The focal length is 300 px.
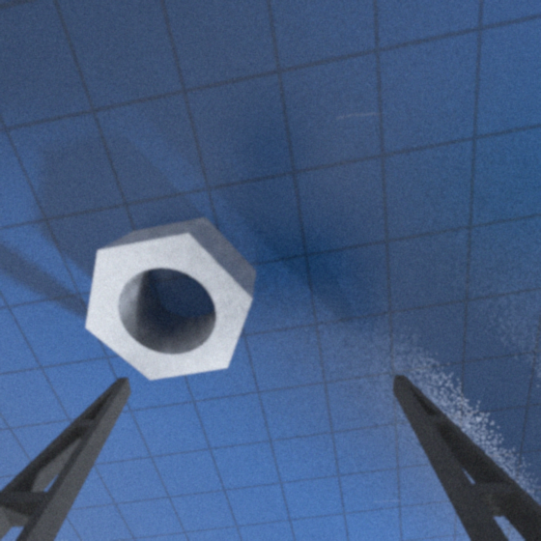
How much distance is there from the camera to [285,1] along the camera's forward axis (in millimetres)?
71

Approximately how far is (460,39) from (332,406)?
0.385 ft

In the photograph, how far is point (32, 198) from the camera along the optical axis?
0.286 ft

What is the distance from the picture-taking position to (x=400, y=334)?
0.338 ft

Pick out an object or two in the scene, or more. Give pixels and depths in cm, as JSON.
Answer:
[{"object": "nut", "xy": [156, 327], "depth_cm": 9.0}]

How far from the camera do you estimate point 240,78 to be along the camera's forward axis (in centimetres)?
7.7

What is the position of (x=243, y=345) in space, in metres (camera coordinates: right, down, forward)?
(-0.009, 0.026, 0.105)

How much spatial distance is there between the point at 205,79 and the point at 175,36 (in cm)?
1.1

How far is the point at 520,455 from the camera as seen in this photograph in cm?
12.3

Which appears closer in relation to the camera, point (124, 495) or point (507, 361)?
point (507, 361)

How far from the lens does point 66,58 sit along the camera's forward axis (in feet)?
0.25

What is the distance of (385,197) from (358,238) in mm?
14

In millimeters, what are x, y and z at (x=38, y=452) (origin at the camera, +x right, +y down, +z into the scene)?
(-94, 74, 122)

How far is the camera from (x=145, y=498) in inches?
5.19

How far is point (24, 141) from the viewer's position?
0.268 ft

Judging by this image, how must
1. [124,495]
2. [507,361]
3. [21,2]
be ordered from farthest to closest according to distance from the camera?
[124,495] > [507,361] > [21,2]

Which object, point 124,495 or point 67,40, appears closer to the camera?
point 67,40

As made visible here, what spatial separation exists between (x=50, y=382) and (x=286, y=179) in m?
0.11
